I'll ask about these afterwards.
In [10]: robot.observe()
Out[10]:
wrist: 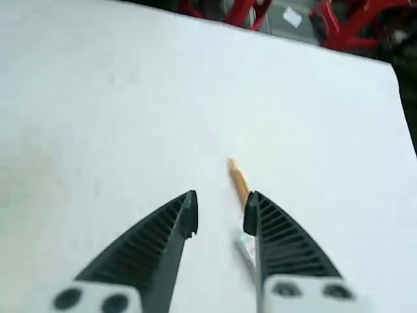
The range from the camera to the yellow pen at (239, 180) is 345 millimeters.
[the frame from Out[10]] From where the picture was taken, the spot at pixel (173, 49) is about 379 millimeters away.
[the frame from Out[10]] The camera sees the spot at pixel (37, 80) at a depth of 307 millimeters.
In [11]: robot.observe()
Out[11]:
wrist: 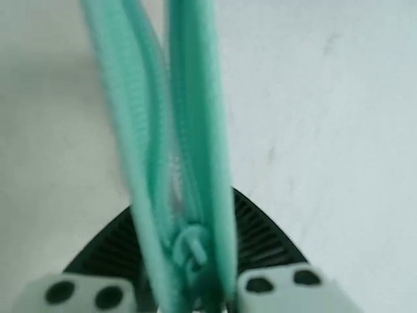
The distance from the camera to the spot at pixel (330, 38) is 248 millimeters.
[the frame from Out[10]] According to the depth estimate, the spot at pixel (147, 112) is 335 millimeters from the camera.
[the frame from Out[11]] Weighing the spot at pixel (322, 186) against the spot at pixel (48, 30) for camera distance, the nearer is the spot at pixel (48, 30).
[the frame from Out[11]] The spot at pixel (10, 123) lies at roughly 223 millimeters from the camera.
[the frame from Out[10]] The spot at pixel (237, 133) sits 367 millimeters from the camera.
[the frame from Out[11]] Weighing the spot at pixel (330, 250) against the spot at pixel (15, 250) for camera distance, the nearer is the spot at pixel (15, 250).
